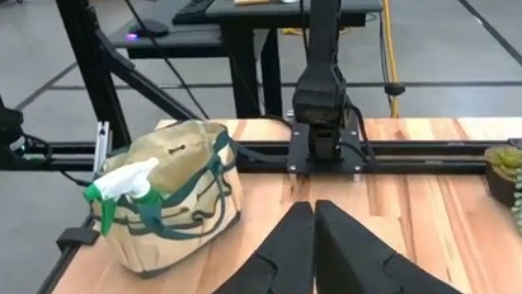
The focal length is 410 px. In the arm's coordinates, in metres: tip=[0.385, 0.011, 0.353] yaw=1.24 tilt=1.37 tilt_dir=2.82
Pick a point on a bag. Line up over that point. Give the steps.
Bag: pixel (160, 229)
Spot straight below the gripper: below the image
Gap right in the image ≈ -0.154 m
Gap up in the image ≈ 0.261 m
Image right, in the arm's axes = (cos(yaw), sin(yaw)) = (cos(1.24), sin(1.24)) = (0.325, 0.946)
Image up, in the arm's axes = (-sin(yaw), cos(yaw)) = (-0.946, 0.325)
Move = gap right × image right + gap up × image up = -0.154 × (0.325, 0.946) + 0.261 × (-0.946, 0.325) = (-0.297, -0.061) m
New position = tip + move = (0.385, 0.011) + (-0.297, -0.061) = (0.088, -0.050) m
Distance to move = √((-0.297)² + (-0.061)²) = 0.303 m
Already lined up (within 0.02 m)? 0.303 ≥ 0.02, so no
